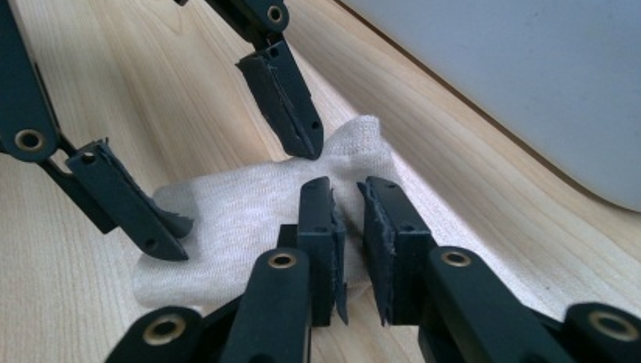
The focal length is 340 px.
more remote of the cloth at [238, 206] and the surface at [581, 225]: the surface at [581, 225]
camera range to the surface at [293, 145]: 125 millimetres
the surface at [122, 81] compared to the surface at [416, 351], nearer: the surface at [416, 351]
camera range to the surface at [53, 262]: 137 millimetres
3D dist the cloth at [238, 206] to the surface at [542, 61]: 112 millimetres
